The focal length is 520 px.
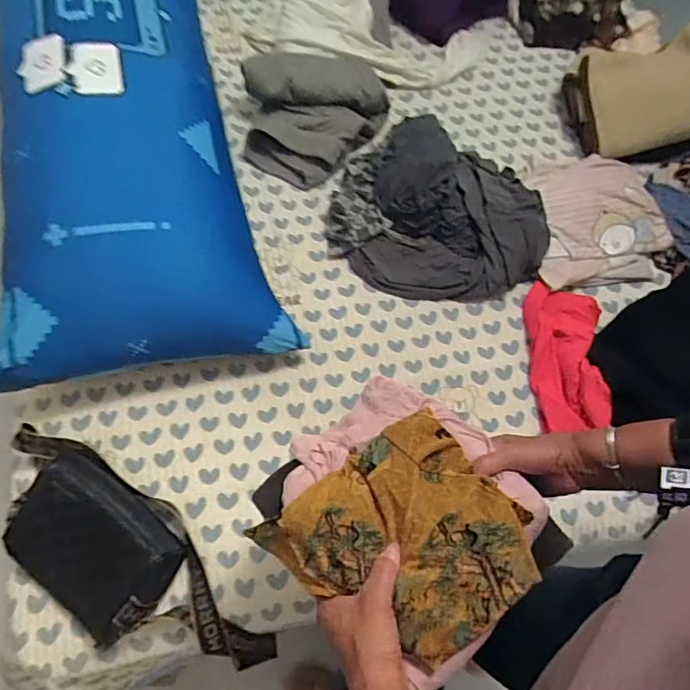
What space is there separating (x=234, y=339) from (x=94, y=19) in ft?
2.152

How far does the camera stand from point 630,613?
0.942ft

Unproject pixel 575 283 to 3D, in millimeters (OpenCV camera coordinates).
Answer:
(451, -121, 1025)

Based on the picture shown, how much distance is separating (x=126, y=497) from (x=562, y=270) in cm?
86.3

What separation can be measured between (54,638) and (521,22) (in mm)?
1791

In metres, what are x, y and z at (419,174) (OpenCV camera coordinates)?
(0.146, -0.336, 1.032)

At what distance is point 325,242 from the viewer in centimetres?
103.1

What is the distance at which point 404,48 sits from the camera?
134.4cm

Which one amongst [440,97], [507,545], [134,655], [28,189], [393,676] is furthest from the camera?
[440,97]

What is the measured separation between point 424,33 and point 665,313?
98.5cm

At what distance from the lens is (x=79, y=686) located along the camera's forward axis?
774 millimetres

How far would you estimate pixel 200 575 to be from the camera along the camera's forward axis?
73.8 centimetres

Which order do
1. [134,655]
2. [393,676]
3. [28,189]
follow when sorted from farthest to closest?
[28,189] → [134,655] → [393,676]

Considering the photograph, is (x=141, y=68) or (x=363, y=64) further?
(x=363, y=64)

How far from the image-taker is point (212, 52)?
122.1 centimetres

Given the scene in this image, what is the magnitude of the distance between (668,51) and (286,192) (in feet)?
3.022

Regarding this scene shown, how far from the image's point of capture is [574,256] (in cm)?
103.2

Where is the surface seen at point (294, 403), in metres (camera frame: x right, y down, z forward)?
(-0.085, 0.099, 0.876)

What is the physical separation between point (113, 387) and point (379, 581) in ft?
1.915

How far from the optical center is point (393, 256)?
1012 millimetres

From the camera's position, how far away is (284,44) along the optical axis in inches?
47.46

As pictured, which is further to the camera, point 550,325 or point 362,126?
point 362,126

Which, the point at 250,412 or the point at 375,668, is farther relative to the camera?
the point at 250,412
